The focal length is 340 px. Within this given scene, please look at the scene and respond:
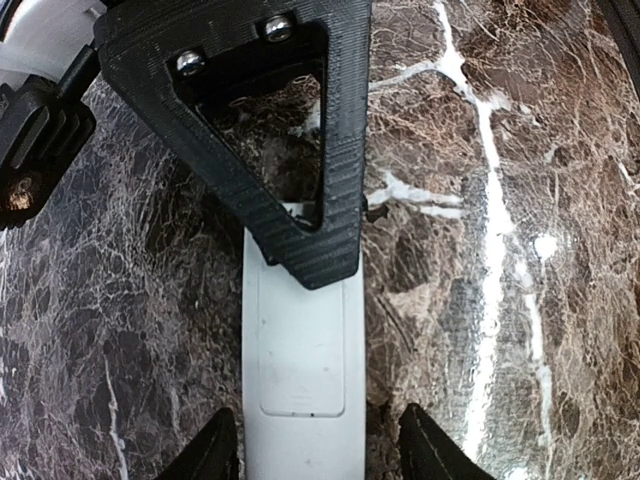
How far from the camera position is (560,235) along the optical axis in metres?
0.106

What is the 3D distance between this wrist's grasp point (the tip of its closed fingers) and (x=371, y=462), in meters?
0.029

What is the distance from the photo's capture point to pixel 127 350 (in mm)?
121

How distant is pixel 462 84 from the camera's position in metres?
0.127

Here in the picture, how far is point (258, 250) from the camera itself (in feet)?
0.325

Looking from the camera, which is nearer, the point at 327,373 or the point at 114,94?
the point at 327,373

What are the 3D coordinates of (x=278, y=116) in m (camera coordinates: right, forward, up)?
(-0.014, 0.135, 0.051)

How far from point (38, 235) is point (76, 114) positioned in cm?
10.2

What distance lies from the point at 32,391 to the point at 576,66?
0.322 metres

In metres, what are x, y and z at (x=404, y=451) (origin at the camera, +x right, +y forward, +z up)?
(0.028, 0.086, -0.062)

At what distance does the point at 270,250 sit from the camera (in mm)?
82

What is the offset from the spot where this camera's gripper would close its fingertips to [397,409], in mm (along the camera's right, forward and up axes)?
(26, 10, -2)

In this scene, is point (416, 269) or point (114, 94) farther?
point (114, 94)

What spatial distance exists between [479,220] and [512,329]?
1.60 inches

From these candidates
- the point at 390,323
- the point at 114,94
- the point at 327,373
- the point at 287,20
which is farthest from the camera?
the point at 114,94

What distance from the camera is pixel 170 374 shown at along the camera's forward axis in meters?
0.117

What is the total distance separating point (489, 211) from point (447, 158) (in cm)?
2.5

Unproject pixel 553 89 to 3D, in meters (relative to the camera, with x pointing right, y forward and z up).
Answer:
(0.111, 0.120, 0.070)

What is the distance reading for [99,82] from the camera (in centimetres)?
16.3

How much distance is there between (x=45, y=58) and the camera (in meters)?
0.073

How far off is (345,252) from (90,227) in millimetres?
125

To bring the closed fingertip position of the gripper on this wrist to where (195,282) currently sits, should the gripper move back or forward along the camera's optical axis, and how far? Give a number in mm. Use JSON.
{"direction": "forward", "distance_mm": 31}

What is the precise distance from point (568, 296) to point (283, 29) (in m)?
0.126

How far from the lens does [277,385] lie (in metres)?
0.089

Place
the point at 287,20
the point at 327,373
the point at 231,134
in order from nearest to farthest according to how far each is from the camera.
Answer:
the point at 287,20 → the point at 327,373 → the point at 231,134

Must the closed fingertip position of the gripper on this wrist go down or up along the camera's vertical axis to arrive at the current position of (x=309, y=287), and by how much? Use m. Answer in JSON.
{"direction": "up", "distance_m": 0.042}

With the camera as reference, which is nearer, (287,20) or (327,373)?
(287,20)
